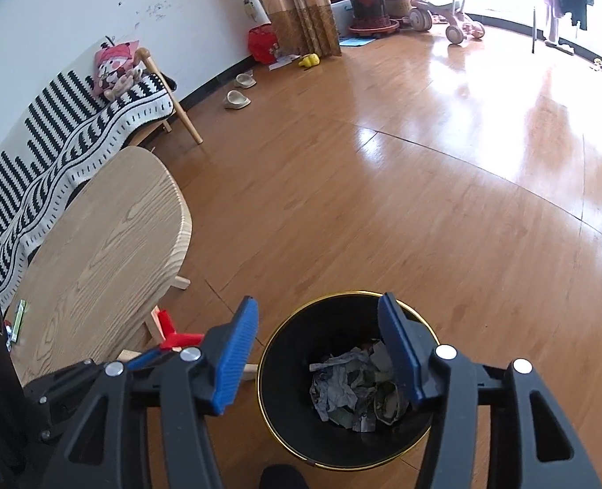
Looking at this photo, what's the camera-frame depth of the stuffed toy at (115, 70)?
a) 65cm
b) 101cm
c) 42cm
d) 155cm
b
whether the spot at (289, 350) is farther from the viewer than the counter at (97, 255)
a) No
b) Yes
b
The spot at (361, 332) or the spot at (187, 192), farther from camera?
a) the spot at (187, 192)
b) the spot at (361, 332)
a
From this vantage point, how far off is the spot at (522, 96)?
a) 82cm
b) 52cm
a
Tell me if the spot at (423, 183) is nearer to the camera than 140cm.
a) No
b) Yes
b
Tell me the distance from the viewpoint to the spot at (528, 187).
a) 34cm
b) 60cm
b
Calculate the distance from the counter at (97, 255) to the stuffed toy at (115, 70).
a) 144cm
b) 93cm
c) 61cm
a
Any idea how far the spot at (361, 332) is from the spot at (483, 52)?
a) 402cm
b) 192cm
b
